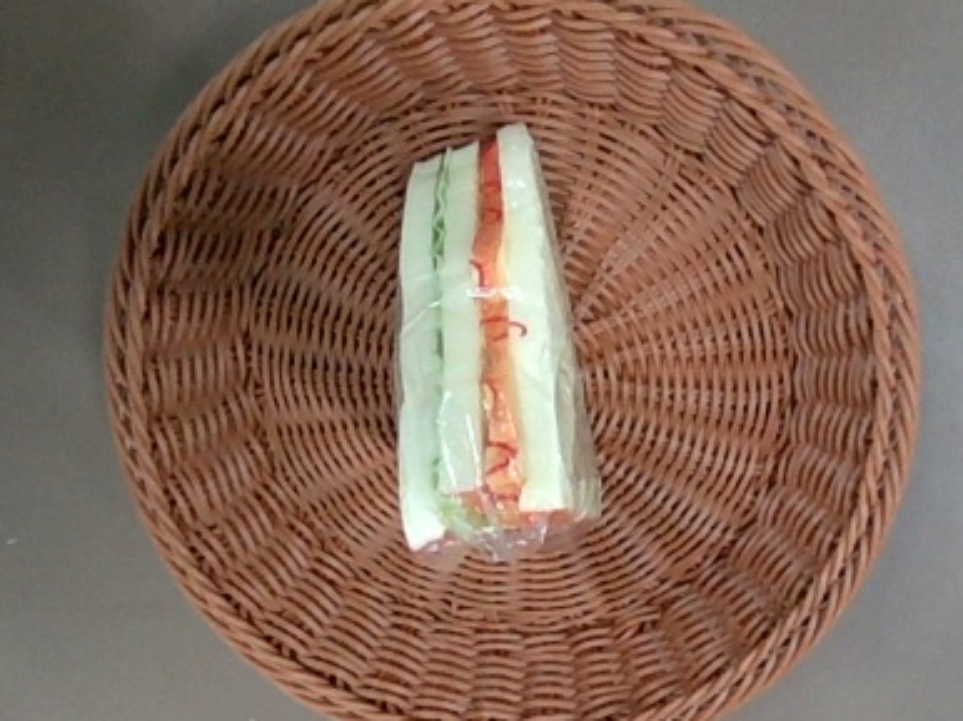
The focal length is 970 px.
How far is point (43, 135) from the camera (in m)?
0.384
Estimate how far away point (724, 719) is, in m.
0.434
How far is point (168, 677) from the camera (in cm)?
44.6
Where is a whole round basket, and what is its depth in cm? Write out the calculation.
Position in the image: (729, 243)
Edges: (158, 540), (868, 185)
Apparent size = √((868 - 158)² + (540 - 185)²) = 794 px
True size ≈ 28.6 cm
Distance = focal length · true size / apparent size = 970 · 28.6 / 794 = 34.9 cm
